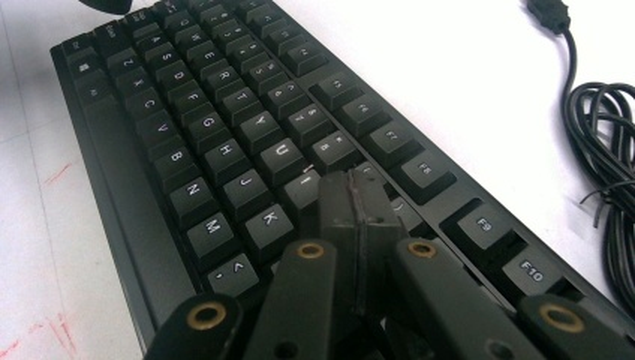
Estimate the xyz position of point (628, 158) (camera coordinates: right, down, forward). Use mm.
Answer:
(134, -9, 139)

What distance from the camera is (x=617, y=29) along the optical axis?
0.639 feet

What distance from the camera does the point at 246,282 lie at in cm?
10.5

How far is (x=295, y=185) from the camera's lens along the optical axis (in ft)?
0.402

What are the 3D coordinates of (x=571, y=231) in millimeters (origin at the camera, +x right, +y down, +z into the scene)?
(103, 21, 131)

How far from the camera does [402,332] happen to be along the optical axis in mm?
73

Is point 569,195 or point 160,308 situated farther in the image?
point 569,195

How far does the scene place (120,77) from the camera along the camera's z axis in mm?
166

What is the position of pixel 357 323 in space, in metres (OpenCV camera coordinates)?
(0.010, 0.037, 0.083)

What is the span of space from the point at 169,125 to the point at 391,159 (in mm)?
98

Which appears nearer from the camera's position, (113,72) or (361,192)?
(361,192)

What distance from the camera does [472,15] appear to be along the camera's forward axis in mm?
208

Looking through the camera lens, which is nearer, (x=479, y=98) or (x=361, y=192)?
(x=361, y=192)

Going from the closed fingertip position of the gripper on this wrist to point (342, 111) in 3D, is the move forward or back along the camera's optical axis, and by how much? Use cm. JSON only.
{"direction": "forward", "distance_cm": 2.9}

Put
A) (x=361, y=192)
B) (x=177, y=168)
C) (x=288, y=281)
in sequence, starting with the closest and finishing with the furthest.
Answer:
(x=288, y=281) < (x=361, y=192) < (x=177, y=168)

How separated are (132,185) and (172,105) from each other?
0.044m

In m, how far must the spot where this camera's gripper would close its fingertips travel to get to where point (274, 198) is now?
0.028

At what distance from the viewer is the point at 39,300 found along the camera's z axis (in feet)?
0.415

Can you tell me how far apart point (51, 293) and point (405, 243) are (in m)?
0.140

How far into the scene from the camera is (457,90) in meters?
0.174

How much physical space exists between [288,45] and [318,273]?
13.8 centimetres

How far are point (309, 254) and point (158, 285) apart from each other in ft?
0.226

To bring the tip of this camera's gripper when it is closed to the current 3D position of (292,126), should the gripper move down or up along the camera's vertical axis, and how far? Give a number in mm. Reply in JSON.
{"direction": "up", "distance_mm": 29}

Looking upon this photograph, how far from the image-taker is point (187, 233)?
0.117 m

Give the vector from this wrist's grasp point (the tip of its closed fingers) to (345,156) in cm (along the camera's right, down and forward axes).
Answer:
(0.2, -1.5, 1.6)

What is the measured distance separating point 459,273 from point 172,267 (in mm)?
93

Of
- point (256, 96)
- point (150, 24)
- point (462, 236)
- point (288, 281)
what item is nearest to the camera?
point (288, 281)
